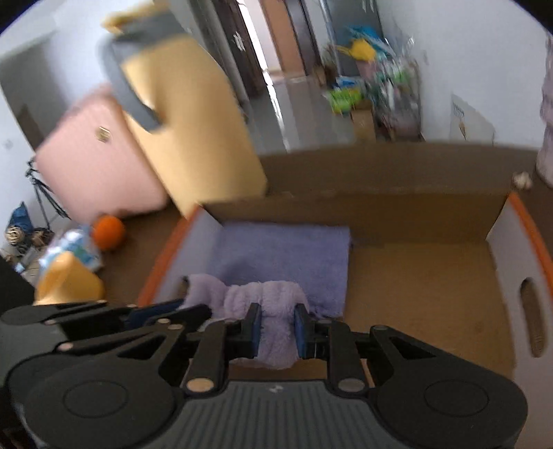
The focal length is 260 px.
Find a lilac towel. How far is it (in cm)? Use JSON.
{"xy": [310, 256], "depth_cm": 23.1}
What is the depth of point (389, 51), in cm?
136.7
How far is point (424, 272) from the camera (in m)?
0.218
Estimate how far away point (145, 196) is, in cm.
38.1
